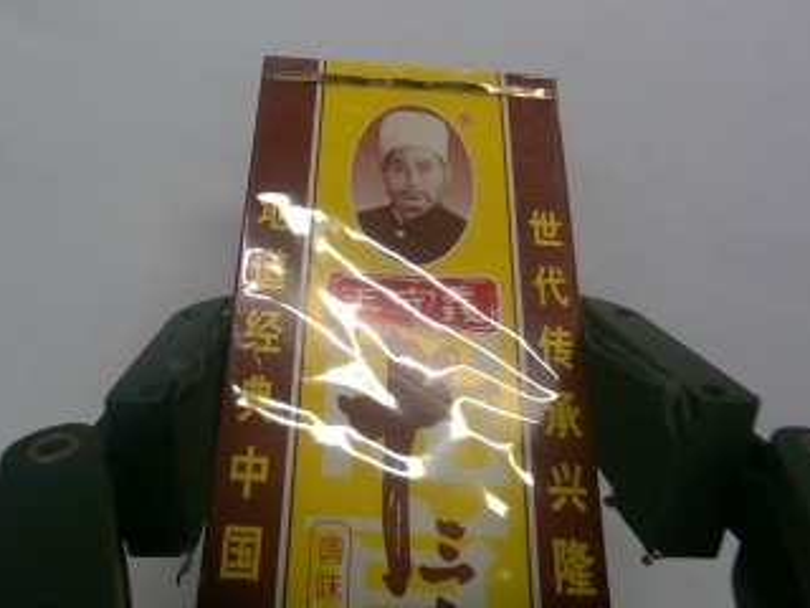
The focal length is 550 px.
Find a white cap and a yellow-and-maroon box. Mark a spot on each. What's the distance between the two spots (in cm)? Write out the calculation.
White cap: pixel (413, 127), depth ≈ 9.3 cm
Yellow-and-maroon box: pixel (406, 477), depth ≈ 7.5 cm
Offset in the image plane ≈ 5.3 cm
Depth offset = 9.3 - 7.5 = 1.8 cm
Distance = √(offset in the image plane² + depth offset²) = √(5.3² + 1.8²) = 5.6 cm
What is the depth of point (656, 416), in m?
0.068
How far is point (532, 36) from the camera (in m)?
0.190
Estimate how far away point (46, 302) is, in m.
0.151
